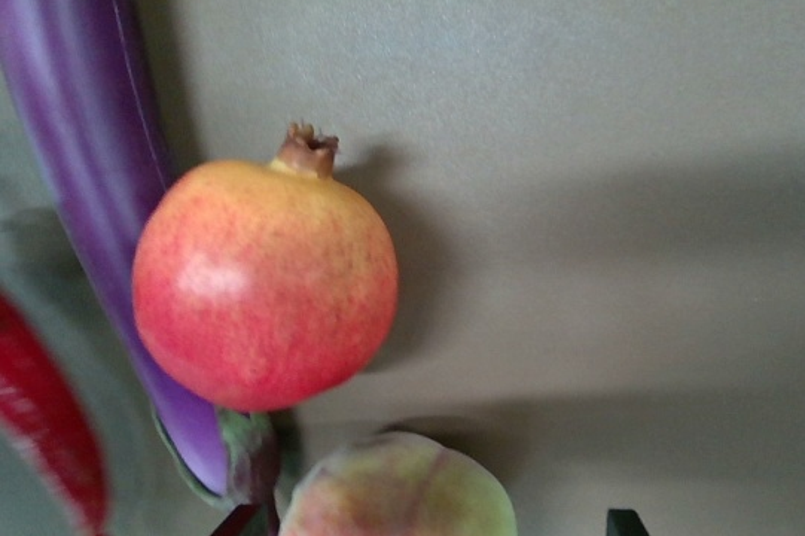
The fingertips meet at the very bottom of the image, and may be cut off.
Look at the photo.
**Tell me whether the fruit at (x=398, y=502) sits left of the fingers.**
yep

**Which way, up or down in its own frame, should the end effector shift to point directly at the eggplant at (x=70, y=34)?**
up

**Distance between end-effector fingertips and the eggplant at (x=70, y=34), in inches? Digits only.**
7.4

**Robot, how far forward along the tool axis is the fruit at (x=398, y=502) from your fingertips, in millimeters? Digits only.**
20

